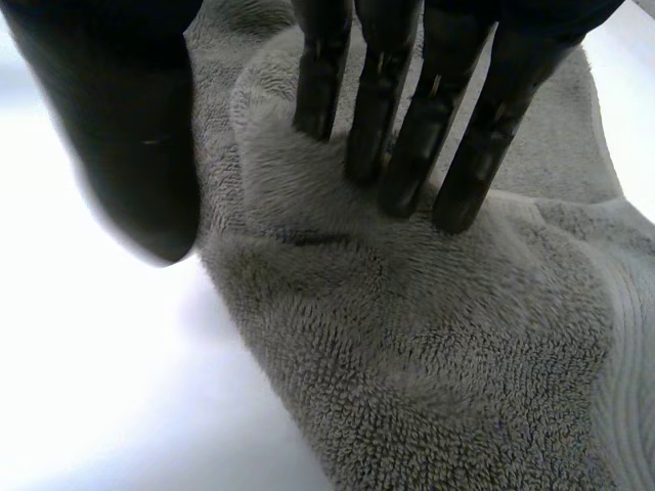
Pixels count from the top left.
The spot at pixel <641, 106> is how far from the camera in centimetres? around 40.8cm
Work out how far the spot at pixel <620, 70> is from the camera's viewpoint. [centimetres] around 44.1cm
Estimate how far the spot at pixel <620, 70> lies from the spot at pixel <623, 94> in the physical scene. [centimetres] around 5.0cm
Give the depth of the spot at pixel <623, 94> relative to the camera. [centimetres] around 41.3cm
